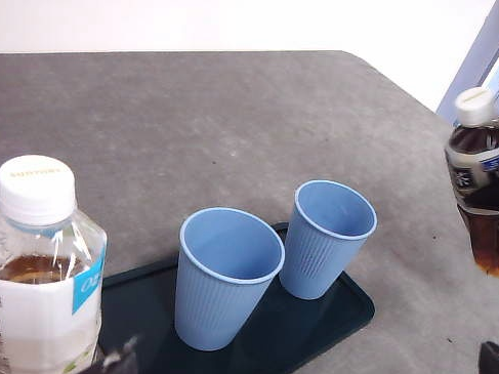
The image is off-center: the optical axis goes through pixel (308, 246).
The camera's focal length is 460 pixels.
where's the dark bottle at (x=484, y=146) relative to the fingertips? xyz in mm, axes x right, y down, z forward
(151, -117, 283)
